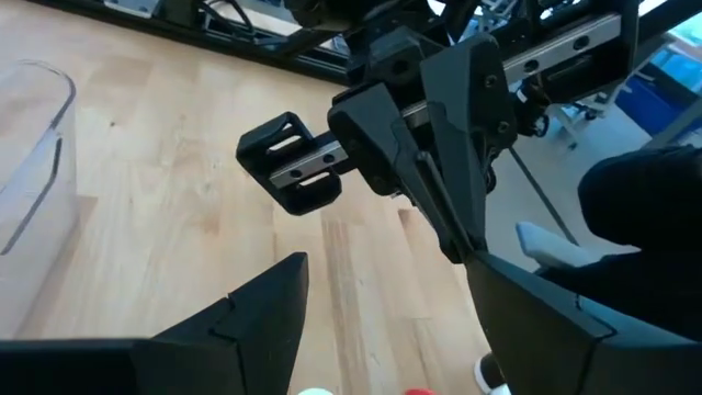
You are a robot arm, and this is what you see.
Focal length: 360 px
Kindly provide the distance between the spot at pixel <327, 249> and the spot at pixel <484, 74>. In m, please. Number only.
0.232
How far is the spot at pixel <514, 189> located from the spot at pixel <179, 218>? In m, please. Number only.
2.302
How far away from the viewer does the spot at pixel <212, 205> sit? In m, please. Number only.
0.315
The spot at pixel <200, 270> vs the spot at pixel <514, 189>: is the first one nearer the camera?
Yes.
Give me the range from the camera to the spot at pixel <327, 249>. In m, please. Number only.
0.331
